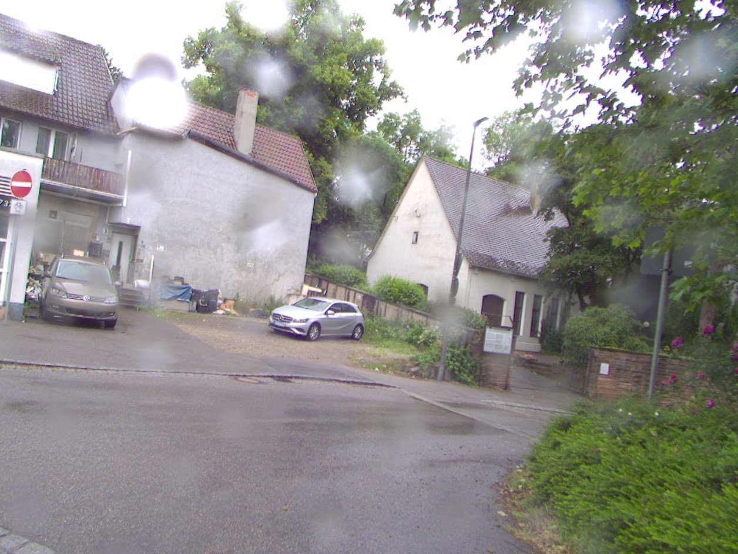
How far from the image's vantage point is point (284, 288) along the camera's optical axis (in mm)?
28019

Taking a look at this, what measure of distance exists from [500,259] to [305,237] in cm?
1134

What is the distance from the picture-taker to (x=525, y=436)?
10.2 meters

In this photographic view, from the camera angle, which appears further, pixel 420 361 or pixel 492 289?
pixel 492 289

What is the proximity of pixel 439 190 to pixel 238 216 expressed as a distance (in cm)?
1246

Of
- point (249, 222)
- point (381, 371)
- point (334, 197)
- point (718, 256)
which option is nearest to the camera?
point (718, 256)

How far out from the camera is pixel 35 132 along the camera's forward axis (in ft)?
73.0

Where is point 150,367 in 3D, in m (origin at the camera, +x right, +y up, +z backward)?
(-4.08, -1.63, -10.39)

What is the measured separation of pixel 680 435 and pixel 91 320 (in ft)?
43.1

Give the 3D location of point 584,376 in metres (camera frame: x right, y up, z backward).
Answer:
(8.18, -3.67, -23.19)

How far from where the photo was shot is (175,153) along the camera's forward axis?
2475 centimetres

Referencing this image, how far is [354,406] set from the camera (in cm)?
1042

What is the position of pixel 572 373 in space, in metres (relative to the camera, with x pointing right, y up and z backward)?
(7.83, -3.66, -23.59)

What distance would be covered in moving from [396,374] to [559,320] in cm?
2030

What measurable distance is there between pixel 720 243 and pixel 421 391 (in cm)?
948

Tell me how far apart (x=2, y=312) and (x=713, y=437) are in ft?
44.0

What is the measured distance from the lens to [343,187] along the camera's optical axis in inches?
2049

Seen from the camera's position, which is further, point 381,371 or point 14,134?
point 14,134

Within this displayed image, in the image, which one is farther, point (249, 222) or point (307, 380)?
point (249, 222)

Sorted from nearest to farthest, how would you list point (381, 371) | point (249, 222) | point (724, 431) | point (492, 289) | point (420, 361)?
1. point (724, 431)
2. point (381, 371)
3. point (420, 361)
4. point (249, 222)
5. point (492, 289)

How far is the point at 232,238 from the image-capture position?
2640cm

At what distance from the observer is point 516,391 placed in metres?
20.3

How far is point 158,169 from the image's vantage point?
24322 mm
